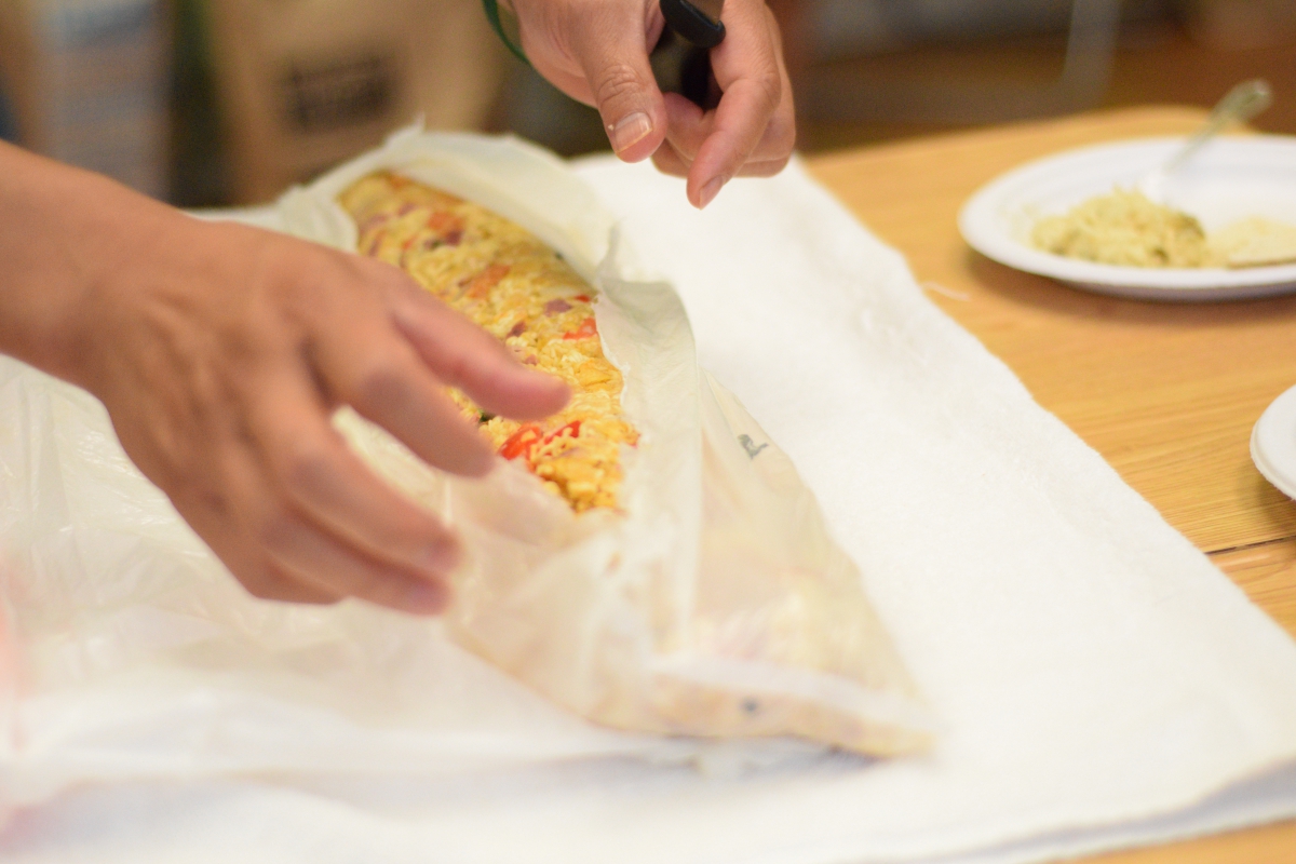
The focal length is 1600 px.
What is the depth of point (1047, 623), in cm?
57.5
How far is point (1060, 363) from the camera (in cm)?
74.6
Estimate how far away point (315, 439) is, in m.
0.482
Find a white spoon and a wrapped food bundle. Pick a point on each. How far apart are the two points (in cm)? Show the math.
White spoon: pixel (1216, 122), depth: about 91.8 cm
Wrapped food bundle: pixel (613, 480), depth: about 58.4 cm
Offset across the image: about 39.0 cm
Depth offset = 91.8 - 58.4 = 33.4 cm
Distance = sqrt(offset across the image^2 + depth offset^2) = sqrt(39.0^2 + 33.4^2) = 51.3 cm
